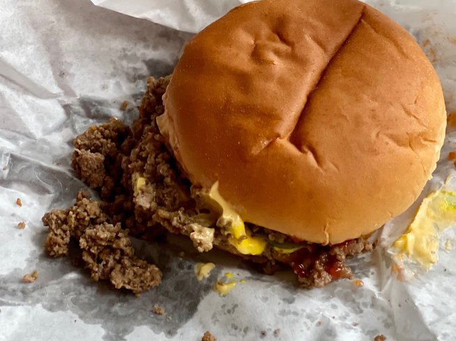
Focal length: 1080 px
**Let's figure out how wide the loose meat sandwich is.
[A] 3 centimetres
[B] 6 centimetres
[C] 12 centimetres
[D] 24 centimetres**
[C] 12 centimetres

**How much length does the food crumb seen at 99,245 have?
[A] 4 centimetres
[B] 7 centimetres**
[A] 4 centimetres

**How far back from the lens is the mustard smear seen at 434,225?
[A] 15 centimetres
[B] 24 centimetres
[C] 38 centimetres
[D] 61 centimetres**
[C] 38 centimetres

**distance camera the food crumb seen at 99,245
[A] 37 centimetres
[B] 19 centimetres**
[A] 37 centimetres

